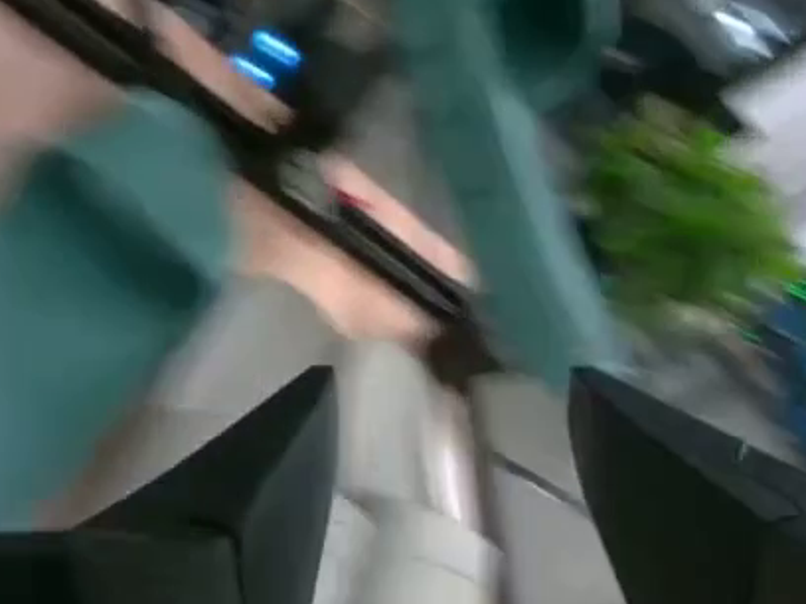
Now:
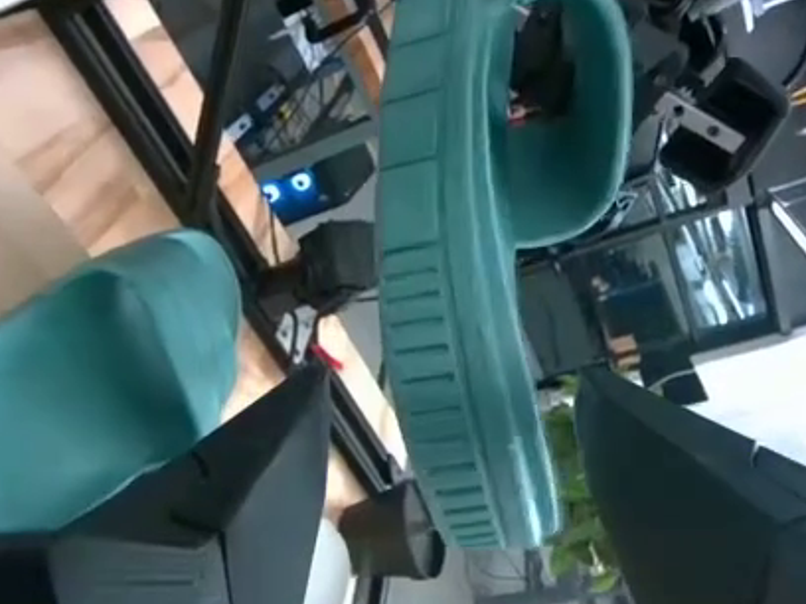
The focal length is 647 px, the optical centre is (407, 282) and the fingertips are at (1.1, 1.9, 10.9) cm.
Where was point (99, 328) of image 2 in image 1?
[75, 215]
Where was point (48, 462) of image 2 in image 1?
[64, 355]
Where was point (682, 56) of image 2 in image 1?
out of view
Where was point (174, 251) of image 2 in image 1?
[137, 121]
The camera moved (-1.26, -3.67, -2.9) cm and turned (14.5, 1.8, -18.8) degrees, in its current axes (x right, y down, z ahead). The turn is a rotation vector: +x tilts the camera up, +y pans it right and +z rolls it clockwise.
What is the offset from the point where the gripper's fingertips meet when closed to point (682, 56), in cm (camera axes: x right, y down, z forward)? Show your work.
In image 1: out of view, so can't triangulate
Depth by eye ≈ 28.1 cm
Right of the camera = (x − centre x) × depth / focal length = (682 − 407) × 28.1 / 647 = 11.9 cm
Down from the camera = (y − centre y) × depth / focal length = (56 − 282) × 28.1 / 647 = -9.8 cm
From the fingertips = (right, down, depth) − fingertips = (11.9, -9.8, 28.1) − (1.1, 1.9, 10.9) = (10.8, -11.7, 17.2) cm
Between the fingers? no
